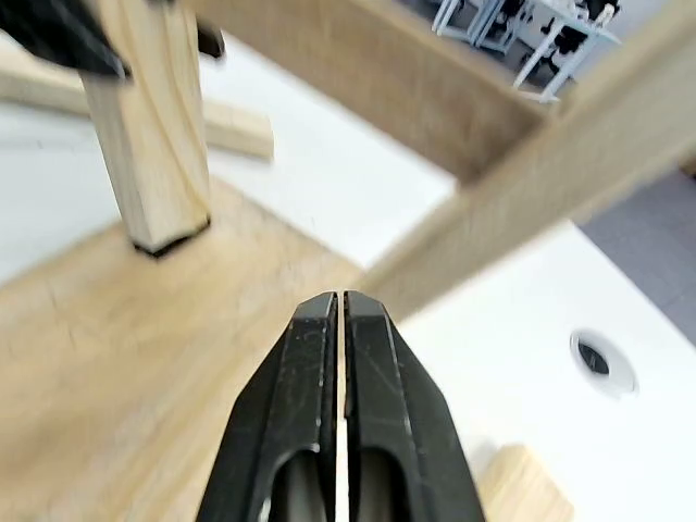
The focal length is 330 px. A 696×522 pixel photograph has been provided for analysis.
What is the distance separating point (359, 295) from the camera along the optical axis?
0.091 metres

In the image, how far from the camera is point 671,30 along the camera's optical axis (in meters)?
0.061

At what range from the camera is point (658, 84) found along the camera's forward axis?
2.61 inches

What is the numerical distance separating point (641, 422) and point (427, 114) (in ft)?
0.857

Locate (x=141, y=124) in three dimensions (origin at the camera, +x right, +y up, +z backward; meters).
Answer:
(-0.077, 0.061, -0.127)

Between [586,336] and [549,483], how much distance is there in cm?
13.8

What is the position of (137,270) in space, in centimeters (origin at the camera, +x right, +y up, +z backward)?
(-10.4, 0.6, -16.7)

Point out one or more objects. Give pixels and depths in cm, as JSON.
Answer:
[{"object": "board", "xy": [110, 358], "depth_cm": 14.0}]

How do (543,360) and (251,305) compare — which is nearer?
(251,305)

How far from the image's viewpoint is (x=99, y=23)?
0.091 meters

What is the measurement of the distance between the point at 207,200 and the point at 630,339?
33.9 cm

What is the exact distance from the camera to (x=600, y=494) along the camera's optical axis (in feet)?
0.598

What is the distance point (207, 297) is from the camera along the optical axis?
0.171 metres

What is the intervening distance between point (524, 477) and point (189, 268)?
0.659 ft

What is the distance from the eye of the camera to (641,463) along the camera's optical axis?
203 millimetres

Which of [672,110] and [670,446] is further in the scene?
[670,446]

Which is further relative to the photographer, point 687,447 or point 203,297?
point 687,447

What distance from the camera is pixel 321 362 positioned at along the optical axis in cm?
6.7
